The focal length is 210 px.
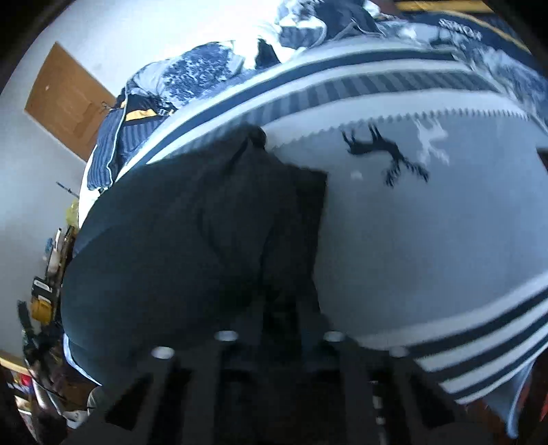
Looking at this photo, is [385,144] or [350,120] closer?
[385,144]

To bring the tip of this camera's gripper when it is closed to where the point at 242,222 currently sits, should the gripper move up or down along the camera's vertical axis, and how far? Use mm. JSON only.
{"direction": "up", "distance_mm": 50}

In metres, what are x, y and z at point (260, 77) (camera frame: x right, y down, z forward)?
(-0.048, -0.444, 0.443)

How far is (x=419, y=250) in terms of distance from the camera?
140mm

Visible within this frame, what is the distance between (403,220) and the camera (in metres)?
0.154

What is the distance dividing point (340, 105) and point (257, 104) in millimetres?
188

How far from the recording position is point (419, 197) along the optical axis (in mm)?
155

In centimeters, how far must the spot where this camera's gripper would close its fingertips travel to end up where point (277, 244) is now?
3.6

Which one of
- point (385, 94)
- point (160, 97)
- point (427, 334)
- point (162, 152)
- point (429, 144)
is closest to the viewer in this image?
point (427, 334)

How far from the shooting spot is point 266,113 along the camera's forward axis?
321 millimetres

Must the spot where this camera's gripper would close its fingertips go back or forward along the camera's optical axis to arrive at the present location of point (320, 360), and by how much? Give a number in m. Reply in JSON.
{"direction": "back", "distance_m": 0.061}

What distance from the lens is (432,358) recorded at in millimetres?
104

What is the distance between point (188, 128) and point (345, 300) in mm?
560

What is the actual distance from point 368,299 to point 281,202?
100 millimetres

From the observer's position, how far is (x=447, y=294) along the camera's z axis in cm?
11.7

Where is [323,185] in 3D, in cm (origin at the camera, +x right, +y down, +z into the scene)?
(4.1, -5.1, 18.6)

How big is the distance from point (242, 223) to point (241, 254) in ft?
0.078

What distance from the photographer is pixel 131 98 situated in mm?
619

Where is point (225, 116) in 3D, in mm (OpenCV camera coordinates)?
(-115, -274, 395)

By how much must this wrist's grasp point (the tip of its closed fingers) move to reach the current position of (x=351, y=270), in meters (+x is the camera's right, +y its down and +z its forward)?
(0.056, -0.014, 0.029)

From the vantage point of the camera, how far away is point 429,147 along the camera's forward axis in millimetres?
168

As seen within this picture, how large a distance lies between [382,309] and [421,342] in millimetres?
41

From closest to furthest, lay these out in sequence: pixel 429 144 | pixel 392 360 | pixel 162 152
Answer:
pixel 392 360 < pixel 429 144 < pixel 162 152

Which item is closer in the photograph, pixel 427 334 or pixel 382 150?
pixel 427 334

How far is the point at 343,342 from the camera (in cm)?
7.6

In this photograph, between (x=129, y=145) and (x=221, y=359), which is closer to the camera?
(x=221, y=359)

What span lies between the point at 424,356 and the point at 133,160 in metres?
0.985
